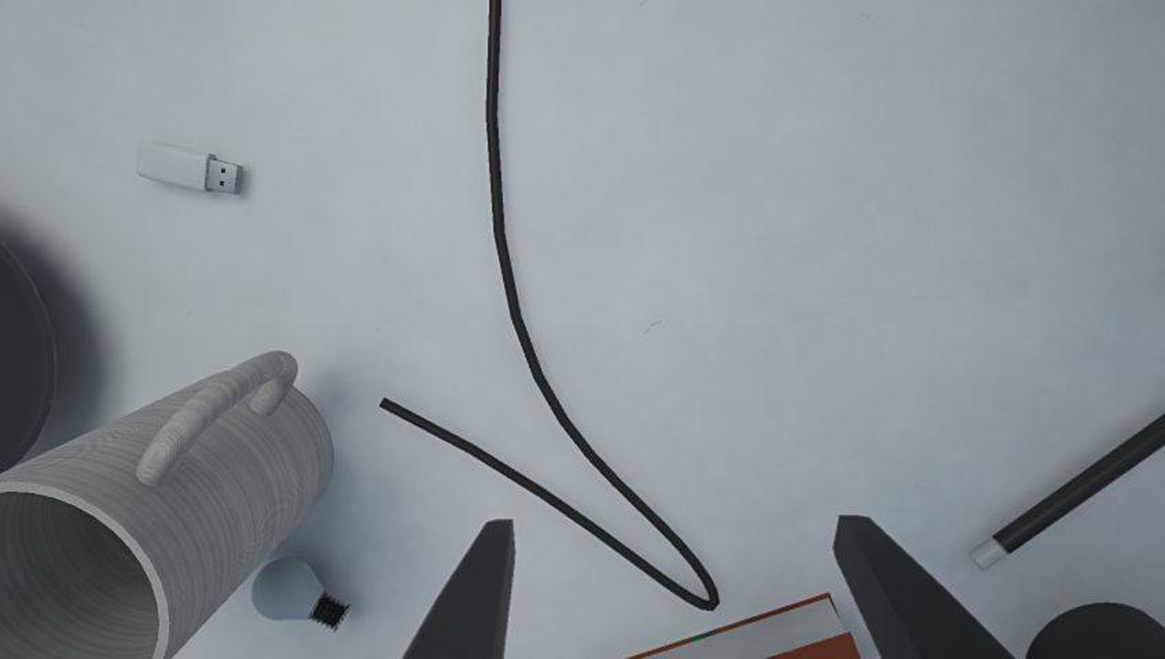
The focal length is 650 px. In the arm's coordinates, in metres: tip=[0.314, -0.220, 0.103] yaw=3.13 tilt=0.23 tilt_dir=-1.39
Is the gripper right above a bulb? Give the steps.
Bulb: pixel (294, 595)
Where the gripper would land: (638, 328)
Offset right in the picture ~ -0.153 m
Offset up in the picture ~ -0.116 m
Picture right, in the arm's axes = (cos(yaw), sin(yaw)) = (cos(3.13), sin(3.13)) = (-1.000, 0.012)
Picture up, in the arm's axes = (-sin(yaw), cos(yaw)) = (-0.012, -1.000)
Move = offset right * picture right + offset up * picture up = -0.153 * (-1.000, 0.012) + (-0.116) * (-0.012, -1.000) = (0.154, 0.114) m
Target = tip + move = (0.314, -0.220) + (0.154, 0.114) = (0.468, -0.106) m
Length of the move = sqrt(0.154**2 + 0.114**2) = 0.192 m
Lined up (within 0.02 m)? 0.192 >= 0.02, so no
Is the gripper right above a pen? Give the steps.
Pen: pixel (1070, 494)
Where the gripper would land: (638, 328)
Offset right in the picture ~ 0.185 m
Offset up in the picture ~ -0.072 m
Picture right, in the arm's axes = (cos(yaw), sin(yaw)) = (cos(3.13), sin(3.13)) = (-1.000, 0.012)
Picture up, in the arm's axes = (-sin(yaw), cos(yaw)) = (-0.012, -1.000)
Move = offset right * picture right + offset up * picture up = 0.185 * (-1.000, 0.012) + (-0.072) * (-0.012, -1.000) = (-0.184, 0.074) m
Target = tip + move = (0.314, -0.220) + (-0.184, 0.074) = (0.130, -0.146) m
Length of the move = sqrt((-0.184)**2 + 0.074**2) = 0.198 m
Lined up (within 0.02 m)? 0.198 >= 0.02, so no
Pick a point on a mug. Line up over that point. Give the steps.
Mug: pixel (158, 515)
Where the gripper would land: (638, 328)
Offset right in the picture ~ -0.147 m
Offset up in the picture ~ -0.035 m
Picture right, in the arm's axes = (cos(yaw), sin(yaw)) = (cos(3.13), sin(3.13)) = (-1.000, 0.012)
Picture up, in the arm's axes = (-sin(yaw), cos(yaw)) = (-0.012, -1.000)
Move = offset right * picture right + offset up * picture up = -0.147 * (-1.000, 0.012) + (-0.035) * (-0.012, -1.000) = (0.147, 0.033) m
Target = tip + move = (0.314, -0.220) + (0.147, 0.033) = (0.461, -0.187) m
Length of the move = sqrt(0.147**2 + 0.033**2) = 0.151 m
Lined up to begin with (within 0.02 m)? 0.151 >= 0.02, so no
